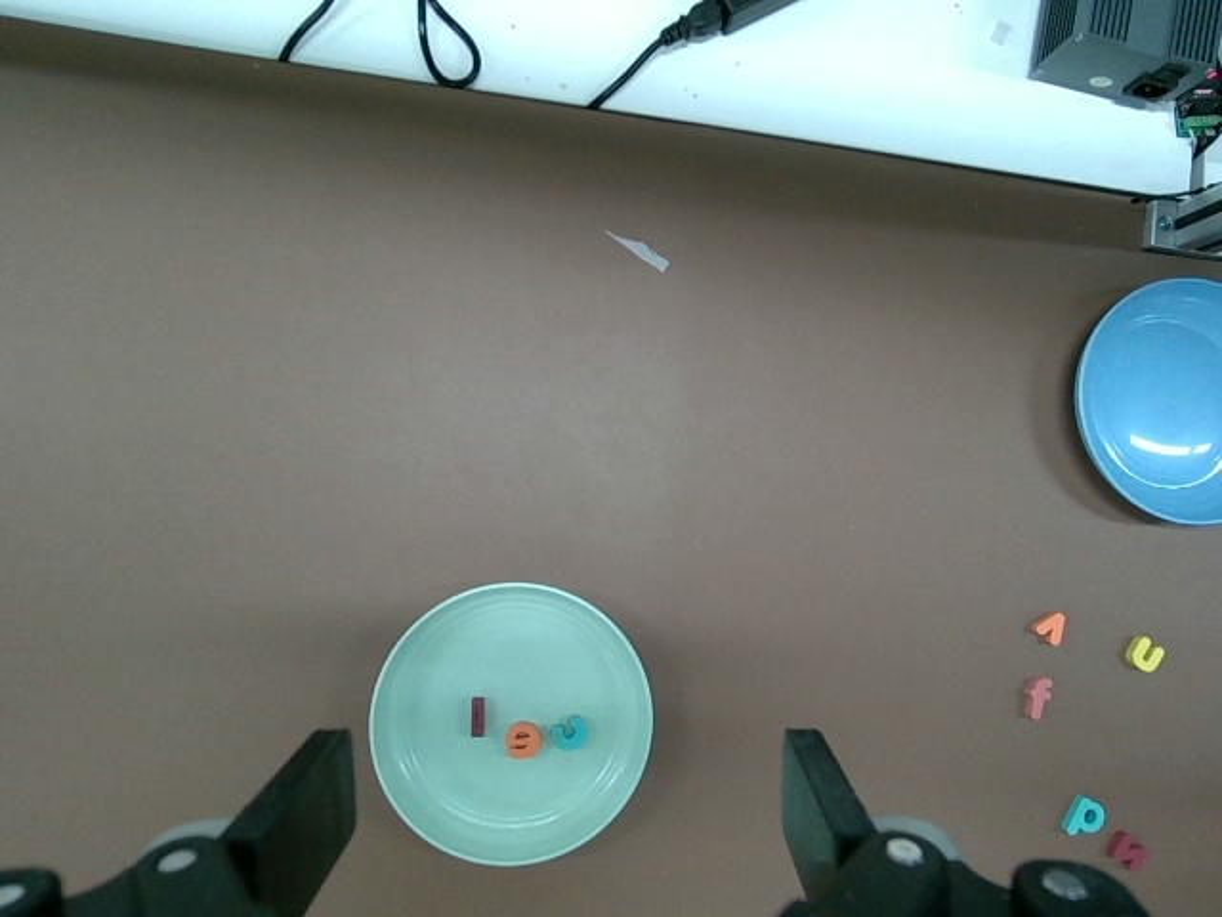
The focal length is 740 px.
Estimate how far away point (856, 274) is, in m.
0.587
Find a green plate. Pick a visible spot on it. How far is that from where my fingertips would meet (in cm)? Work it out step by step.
Where the fingertips would meet: pixel (570, 746), depth ≈ 16.4 cm
Green plate: pixel (527, 648), depth ≈ 54.5 cm
Ahead = object depth - fingertip depth = 54.5 - 16.4 = 38.1 cm
Right of the fingertips ≈ -5.5 cm
Down from the fingertips ≈ 7.2 cm
Distance = √(ahead² + right² + down²) = √(38.1² + (-5.5)² + 7.2²) = 39.2 cm
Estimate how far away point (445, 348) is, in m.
0.554
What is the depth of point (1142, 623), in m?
0.595
